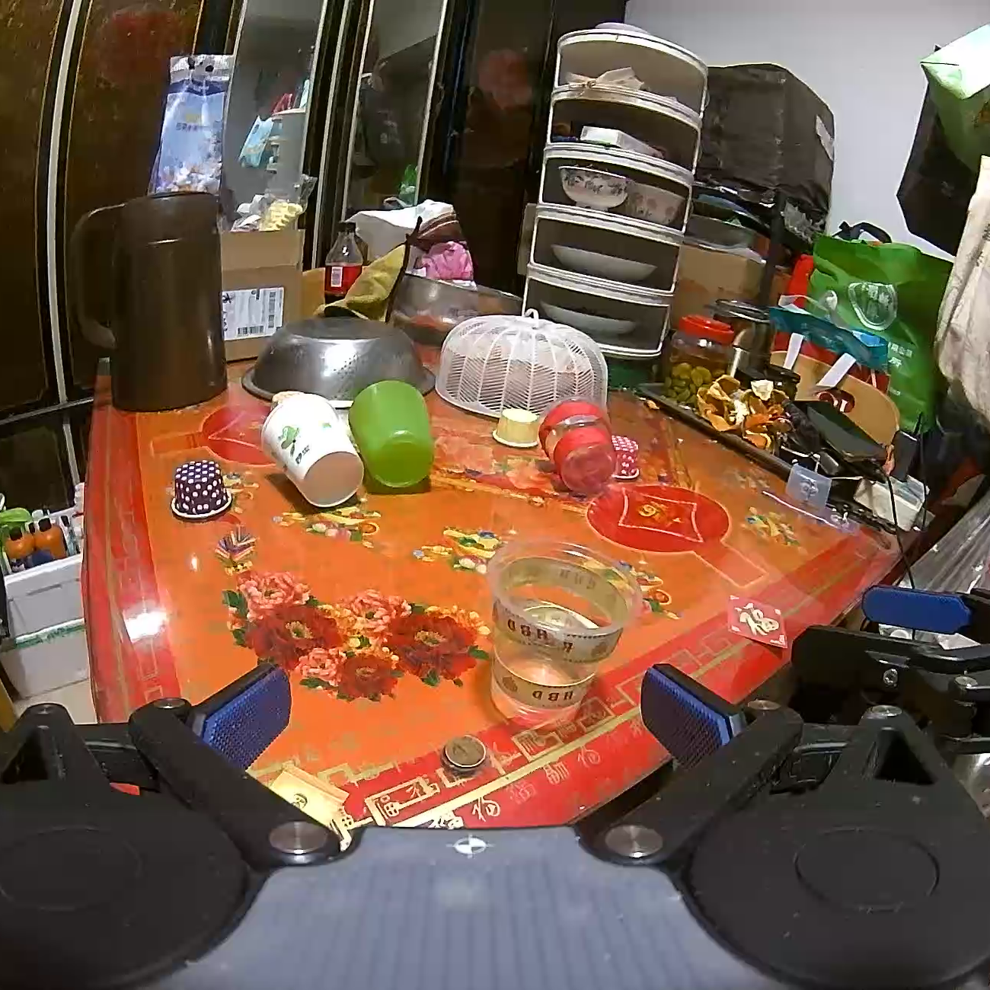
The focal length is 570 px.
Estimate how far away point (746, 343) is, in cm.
72.4
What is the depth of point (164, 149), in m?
0.783
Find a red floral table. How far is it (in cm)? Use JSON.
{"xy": [389, 549], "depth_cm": 39.2}
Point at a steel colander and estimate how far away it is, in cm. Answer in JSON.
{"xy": [340, 370], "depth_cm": 62.0}
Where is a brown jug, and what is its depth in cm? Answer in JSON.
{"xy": [161, 301], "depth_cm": 51.7}
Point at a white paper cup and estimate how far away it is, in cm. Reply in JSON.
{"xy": [311, 451], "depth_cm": 40.0}
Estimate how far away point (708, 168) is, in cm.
96.3
